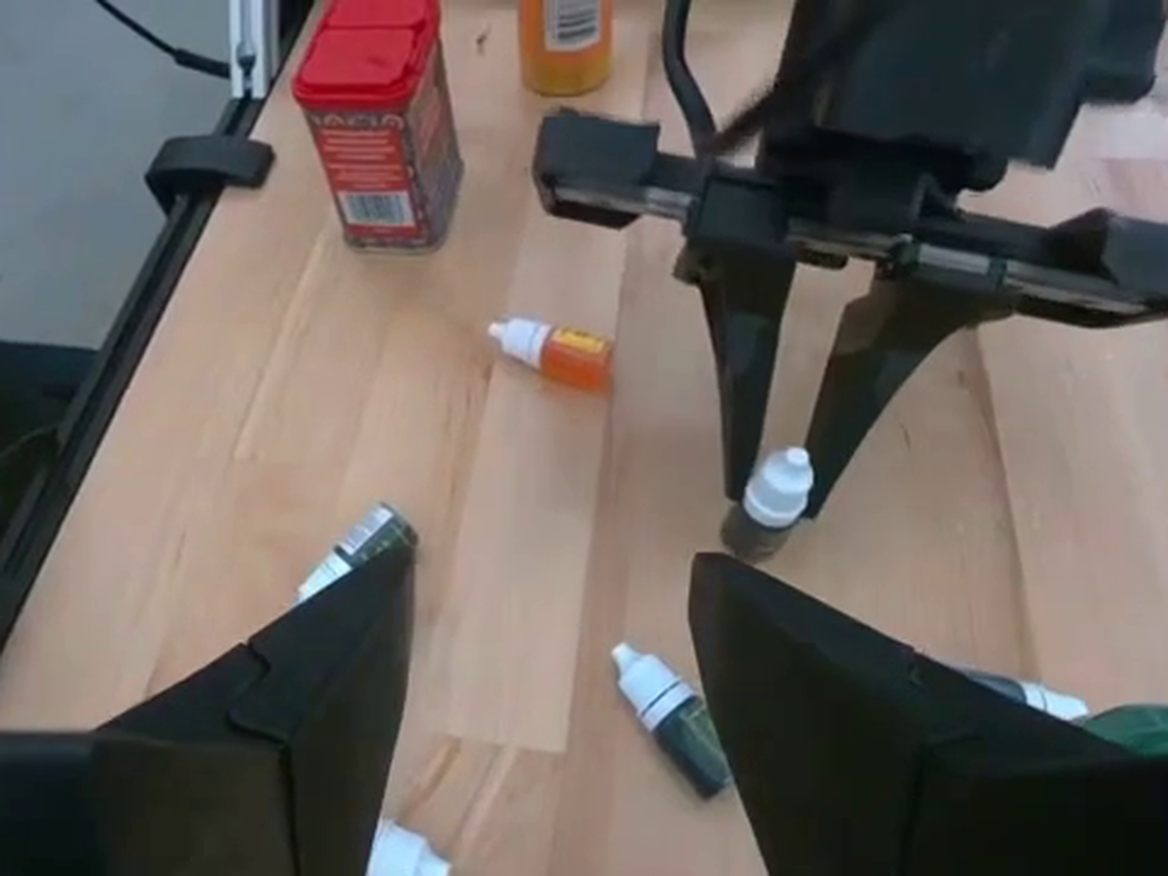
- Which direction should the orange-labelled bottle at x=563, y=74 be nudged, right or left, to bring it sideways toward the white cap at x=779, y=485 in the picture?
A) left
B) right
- B
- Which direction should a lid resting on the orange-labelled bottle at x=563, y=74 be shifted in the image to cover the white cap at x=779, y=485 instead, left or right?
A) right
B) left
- A
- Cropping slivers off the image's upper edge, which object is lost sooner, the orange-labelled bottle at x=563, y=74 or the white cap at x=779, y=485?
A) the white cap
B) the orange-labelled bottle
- B
